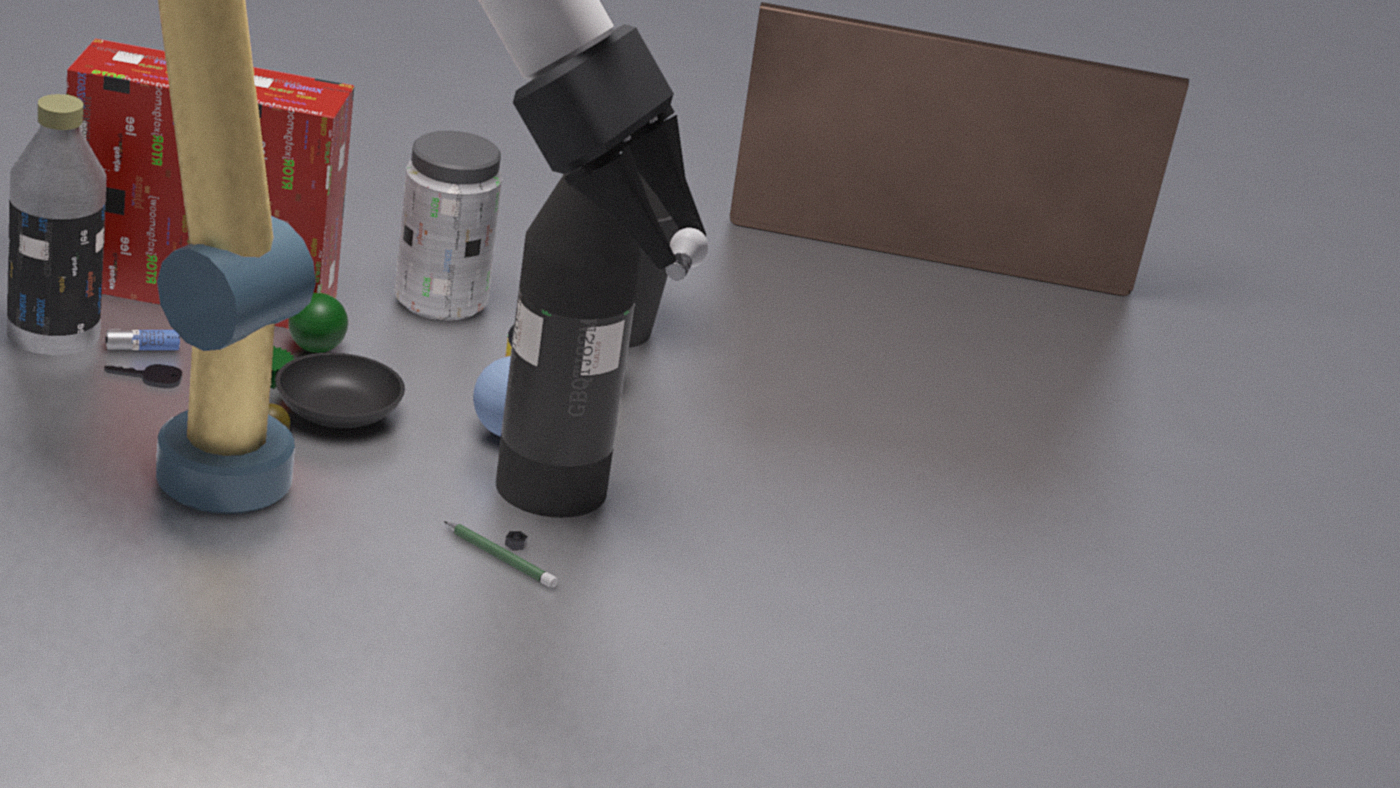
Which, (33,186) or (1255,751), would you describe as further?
(33,186)

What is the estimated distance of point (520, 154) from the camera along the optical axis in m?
2.344

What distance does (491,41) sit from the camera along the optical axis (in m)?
2.552

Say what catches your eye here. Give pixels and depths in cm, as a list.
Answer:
- pen [503, 554]: 178.7 cm
- jar [448, 225]: 202.2 cm

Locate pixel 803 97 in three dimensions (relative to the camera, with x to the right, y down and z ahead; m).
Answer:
(0.081, -0.233, 2.187)

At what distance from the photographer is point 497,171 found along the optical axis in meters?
2.031

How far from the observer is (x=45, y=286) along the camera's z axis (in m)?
1.915

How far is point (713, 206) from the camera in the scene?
7.570 ft

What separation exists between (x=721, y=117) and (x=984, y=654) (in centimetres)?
82.6

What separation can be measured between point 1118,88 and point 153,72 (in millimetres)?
728

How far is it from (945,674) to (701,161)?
29.65 inches

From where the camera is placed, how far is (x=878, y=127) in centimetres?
219.4

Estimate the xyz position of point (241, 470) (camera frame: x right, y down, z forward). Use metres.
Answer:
(-0.293, 0.049, 1.780)

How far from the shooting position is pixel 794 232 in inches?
89.54

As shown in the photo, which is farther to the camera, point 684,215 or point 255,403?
point 255,403

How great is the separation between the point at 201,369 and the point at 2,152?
53.3cm

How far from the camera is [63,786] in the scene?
153.1 centimetres

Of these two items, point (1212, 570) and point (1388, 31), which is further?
point (1388, 31)
